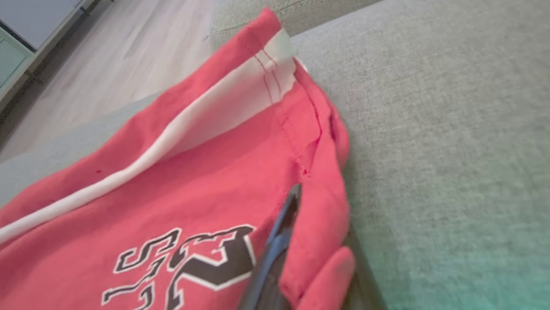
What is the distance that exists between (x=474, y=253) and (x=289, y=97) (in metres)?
0.093

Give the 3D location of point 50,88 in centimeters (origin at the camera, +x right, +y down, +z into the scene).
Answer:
(-135.5, -39.8, 187.9)

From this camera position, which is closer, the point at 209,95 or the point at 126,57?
the point at 209,95

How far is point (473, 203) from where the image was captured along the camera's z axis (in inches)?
3.06

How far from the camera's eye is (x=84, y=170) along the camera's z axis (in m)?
0.147

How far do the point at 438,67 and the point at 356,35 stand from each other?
0.064 meters

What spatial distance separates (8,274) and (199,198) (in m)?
0.096

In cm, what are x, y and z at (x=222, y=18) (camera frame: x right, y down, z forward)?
(-6.5, -17.2, 38.0)

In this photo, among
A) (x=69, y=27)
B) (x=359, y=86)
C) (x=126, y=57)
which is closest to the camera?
(x=359, y=86)

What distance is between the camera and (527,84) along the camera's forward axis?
9.3 cm

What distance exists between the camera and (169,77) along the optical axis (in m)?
1.188

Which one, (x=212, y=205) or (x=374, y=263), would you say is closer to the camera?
(x=374, y=263)

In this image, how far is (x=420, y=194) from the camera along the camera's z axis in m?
0.087

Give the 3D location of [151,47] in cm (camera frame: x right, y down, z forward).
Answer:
(-59.0, -51.6, 147.5)

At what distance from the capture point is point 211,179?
4.93 inches

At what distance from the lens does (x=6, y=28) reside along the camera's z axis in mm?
1786

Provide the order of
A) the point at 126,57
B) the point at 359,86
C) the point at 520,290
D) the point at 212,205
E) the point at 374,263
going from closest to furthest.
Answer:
the point at 520,290
the point at 374,263
the point at 212,205
the point at 359,86
the point at 126,57

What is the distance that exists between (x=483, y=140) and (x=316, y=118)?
5.9 cm

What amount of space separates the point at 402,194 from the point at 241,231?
0.055m

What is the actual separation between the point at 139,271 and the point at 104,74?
1723 mm

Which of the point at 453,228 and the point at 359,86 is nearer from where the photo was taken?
the point at 453,228

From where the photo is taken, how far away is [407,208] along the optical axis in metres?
0.086

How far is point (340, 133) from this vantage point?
0.108m
